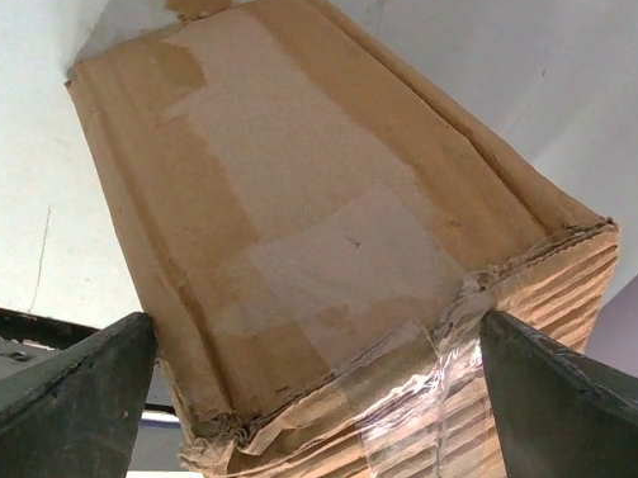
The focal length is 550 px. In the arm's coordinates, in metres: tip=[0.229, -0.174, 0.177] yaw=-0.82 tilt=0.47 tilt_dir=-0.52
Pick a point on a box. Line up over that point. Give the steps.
Box: at (334, 218)
Where the gripper would land: (315, 322)
Offset right in the picture ≈ 0.017 m
Offset up in the picture ≈ 0.013 m
Picture right, in the arm's axes = (cos(yaw), sin(yaw)) = (cos(-0.82), sin(-0.82)) = (0.682, -0.731)
Picture up, in the arm's axes = (-sin(yaw), cos(yaw)) = (0.731, 0.682)
Move = offset right · picture right + offset up · picture up = 0.017 · (0.682, -0.731) + 0.013 · (0.731, 0.682) = (0.021, -0.004) m
Goal = tip + move = (0.229, -0.174) + (0.021, -0.004) = (0.250, -0.178) m
Length of the move = √(0.021² + (-0.004)²) = 0.021 m
Already lined up (within 0.02 m)? 0.021 ≥ 0.02, so no
